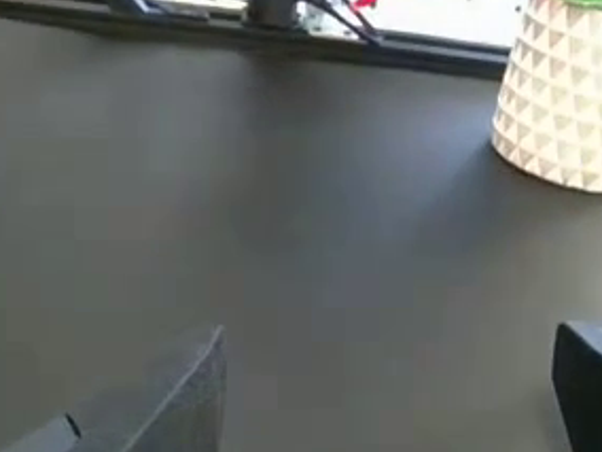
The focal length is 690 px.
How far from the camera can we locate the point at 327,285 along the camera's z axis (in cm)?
35.6

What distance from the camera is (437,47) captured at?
0.711 m

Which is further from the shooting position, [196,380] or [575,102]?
[575,102]

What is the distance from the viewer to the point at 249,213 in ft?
1.341

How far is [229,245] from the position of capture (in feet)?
1.236

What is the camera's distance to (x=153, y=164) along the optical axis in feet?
1.466

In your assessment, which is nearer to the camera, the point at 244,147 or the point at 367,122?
the point at 244,147

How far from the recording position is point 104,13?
67.0 centimetres

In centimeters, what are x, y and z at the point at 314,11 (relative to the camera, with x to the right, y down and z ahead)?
(1.5, -22.0, 71.8)

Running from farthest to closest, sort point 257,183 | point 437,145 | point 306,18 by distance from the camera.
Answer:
point 306,18, point 437,145, point 257,183

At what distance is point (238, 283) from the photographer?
34.9 centimetres

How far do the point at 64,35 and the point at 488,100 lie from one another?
39.6 centimetres

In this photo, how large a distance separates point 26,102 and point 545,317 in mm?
379

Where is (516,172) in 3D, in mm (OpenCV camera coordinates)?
(161, -40, 509)

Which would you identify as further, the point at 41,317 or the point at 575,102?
the point at 575,102

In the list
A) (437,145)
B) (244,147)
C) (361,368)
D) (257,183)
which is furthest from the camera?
(437,145)

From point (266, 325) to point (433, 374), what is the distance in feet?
0.262

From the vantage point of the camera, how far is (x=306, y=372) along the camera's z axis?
297 millimetres

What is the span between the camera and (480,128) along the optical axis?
579 mm

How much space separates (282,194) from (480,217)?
0.419ft

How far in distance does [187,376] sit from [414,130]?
0.488 metres

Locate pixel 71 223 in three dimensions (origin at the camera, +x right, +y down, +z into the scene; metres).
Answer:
(-0.122, -0.001, 0.376)

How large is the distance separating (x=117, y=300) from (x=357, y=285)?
119 mm
